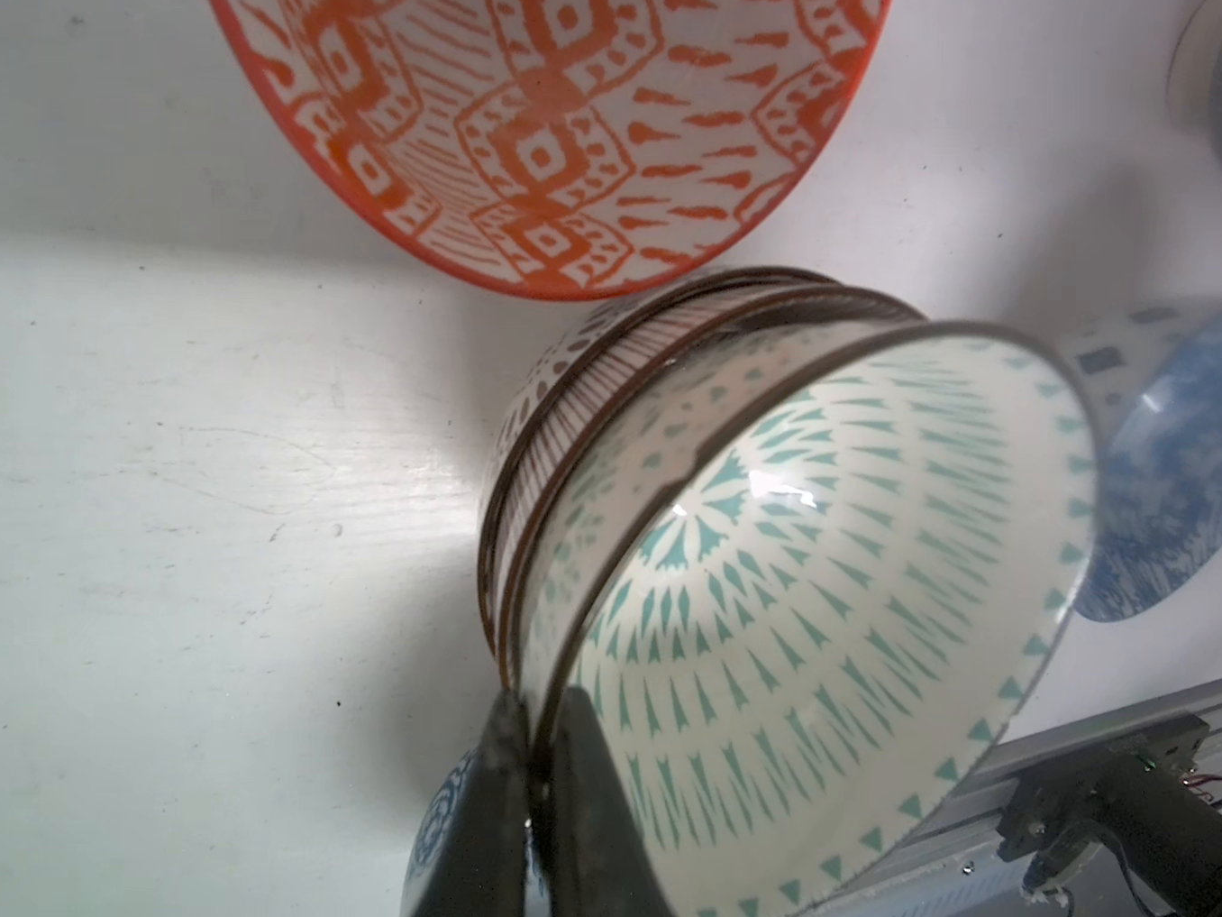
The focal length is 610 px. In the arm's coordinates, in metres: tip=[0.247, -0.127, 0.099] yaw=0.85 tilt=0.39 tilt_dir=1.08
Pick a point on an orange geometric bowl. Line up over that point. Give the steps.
Orange geometric bowl: pixel (553, 39)
Where the gripper would land: (430, 445)
Gap right in the picture ≈ 0.032 m
Gap up in the picture ≈ 0.096 m
Picture right, in the arm's axes = (cos(yaw), sin(yaw)) = (cos(0.85), sin(0.85)) = (0.660, 0.751)
Picture up, in the arm's axes = (-sin(yaw), cos(yaw)) = (-0.751, 0.660)
Move = gap right × picture right + gap up × picture up = 0.032 × (0.660, 0.751) + 0.096 × (-0.751, 0.660) = (-0.051, 0.087) m
Target = tip + move = (0.247, -0.127) + (-0.051, 0.087) = (0.196, -0.040) m
Distance to move = √((-0.051)² + 0.087²) = 0.101 m
Lined up before moving (within 0.02 m)? 0.101 ≥ 0.02, so no
